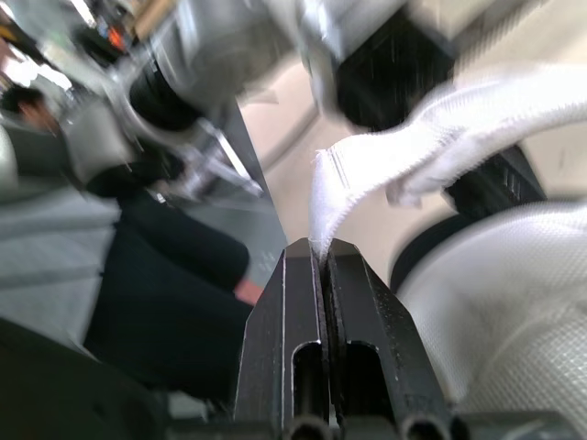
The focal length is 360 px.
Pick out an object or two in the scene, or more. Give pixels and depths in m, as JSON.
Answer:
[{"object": "loose strap", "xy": [431, 137], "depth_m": 0.081}]

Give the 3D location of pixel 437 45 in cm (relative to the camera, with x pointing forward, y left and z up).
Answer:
(12.4, -5.1, 6.3)

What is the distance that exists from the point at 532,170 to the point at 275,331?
0.114m

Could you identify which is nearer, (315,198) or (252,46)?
(315,198)

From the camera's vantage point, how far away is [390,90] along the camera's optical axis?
0.132 meters

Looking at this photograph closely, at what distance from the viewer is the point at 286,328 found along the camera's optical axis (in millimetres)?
63

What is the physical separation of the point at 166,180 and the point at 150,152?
29 millimetres

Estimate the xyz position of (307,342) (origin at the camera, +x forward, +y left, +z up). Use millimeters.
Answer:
(60, -2, -20)

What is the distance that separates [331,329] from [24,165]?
0.898 feet

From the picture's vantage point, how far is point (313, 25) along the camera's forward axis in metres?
0.144

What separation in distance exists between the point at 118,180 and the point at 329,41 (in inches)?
7.91

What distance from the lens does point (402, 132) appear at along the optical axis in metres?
0.085

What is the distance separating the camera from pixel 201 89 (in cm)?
20.7

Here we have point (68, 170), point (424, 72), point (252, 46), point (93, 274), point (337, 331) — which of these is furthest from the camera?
point (93, 274)

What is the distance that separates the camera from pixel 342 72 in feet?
0.444

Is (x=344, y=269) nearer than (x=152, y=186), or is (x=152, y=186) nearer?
(x=344, y=269)

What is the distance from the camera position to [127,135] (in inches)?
10.02

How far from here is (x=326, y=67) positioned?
0.142 m
